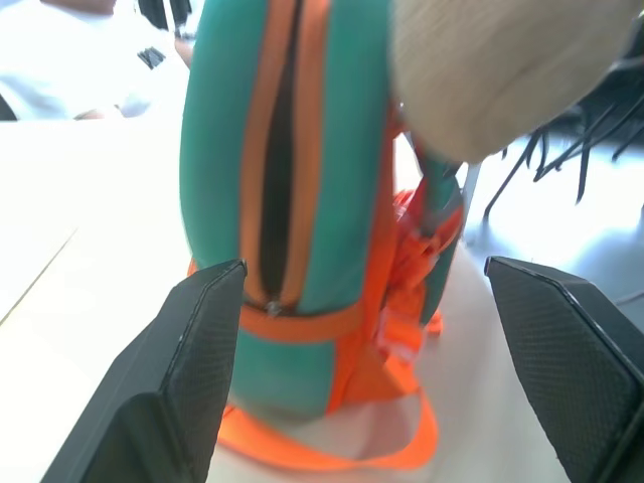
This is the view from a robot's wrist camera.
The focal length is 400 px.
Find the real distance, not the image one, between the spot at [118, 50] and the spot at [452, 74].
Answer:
About 94.7 cm apart.
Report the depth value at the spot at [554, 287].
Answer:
Depth: 7.6 cm.
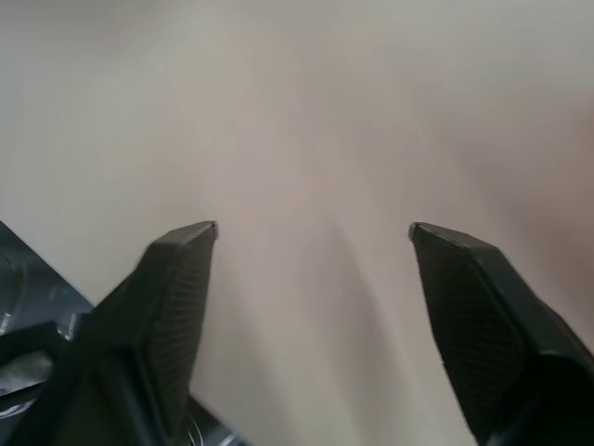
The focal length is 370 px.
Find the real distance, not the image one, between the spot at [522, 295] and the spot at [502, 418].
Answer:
About 2.1 cm apart.
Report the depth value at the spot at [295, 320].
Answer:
Depth: 12.7 cm.
